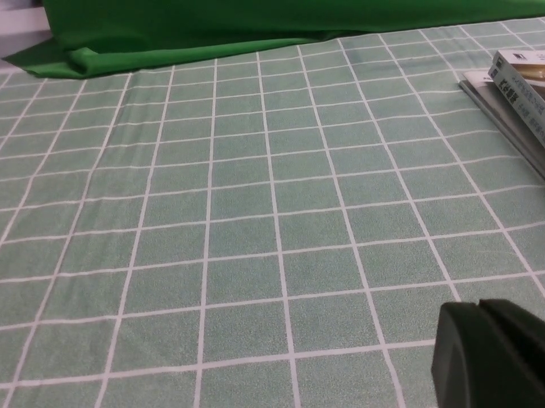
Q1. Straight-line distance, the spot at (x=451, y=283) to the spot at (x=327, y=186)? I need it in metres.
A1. 0.131 m

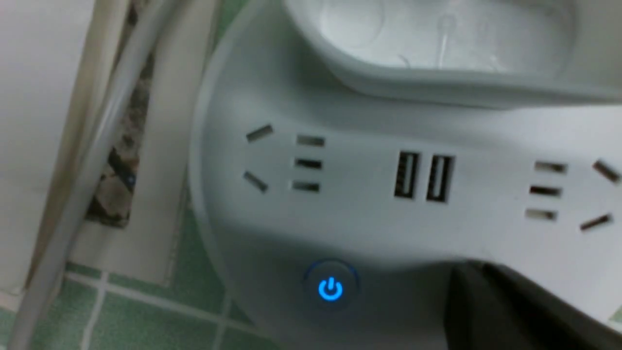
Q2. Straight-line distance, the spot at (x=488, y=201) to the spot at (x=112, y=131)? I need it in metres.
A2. 0.109 m

